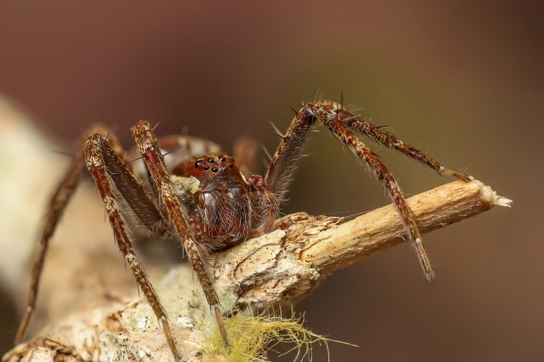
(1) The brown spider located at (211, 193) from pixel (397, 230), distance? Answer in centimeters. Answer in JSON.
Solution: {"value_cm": 1.2}
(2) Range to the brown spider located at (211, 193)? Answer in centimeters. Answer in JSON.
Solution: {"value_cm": 4.6}
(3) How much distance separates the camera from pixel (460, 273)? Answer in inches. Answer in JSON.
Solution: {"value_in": 2.4}
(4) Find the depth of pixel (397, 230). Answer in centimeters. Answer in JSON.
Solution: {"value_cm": 4.0}
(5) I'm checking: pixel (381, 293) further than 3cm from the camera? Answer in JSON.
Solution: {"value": true}
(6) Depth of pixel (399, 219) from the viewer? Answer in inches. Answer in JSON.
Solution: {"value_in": 1.6}
